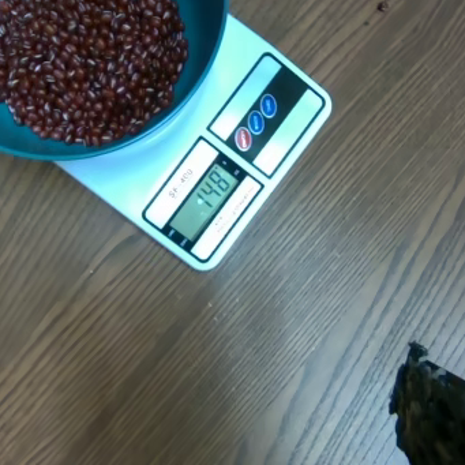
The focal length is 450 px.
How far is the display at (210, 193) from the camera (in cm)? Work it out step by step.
True span ~ 5.3 cm
Opposite edges: (181, 234), (227, 171)
Span in pixels = sqrt((227 - 181)**2 + (234 - 171)**2) = 78 px
Depth = focal length * true span / span in pixels = 450 * 5.3 / 78 = 30.6 cm
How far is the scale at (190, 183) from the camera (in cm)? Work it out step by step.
True span ~ 15.2 cm
Opposite edges: (133, 221), (269, 44)
Span in pixels = sqrt((269 - 133)**2 + (221 - 44)**2) = 223 px
Depth = focal length * true span / span in pixels = 450 * 15.2 / 223 = 30.7 cm
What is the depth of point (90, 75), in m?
0.262
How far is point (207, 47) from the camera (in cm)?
25.0
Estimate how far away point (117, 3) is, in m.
0.269
